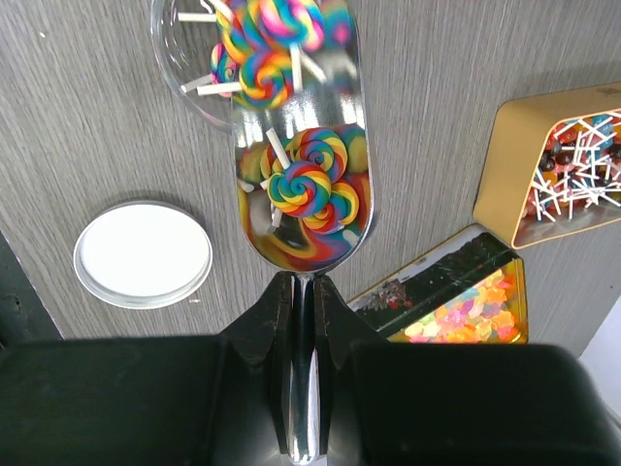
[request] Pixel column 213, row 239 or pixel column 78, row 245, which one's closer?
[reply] That would be pixel column 78, row 245.
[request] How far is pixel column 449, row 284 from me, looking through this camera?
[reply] I'd estimate 32.9 cm.
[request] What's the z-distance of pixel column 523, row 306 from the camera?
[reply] It's about 38.7 cm away.
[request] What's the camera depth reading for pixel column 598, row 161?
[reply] Close to 34.9 cm.
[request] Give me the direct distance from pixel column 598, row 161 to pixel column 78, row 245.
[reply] About 43.2 cm, straight-line.
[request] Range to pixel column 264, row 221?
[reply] 13.5 cm.
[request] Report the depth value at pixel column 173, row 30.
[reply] Roughly 19.5 cm.
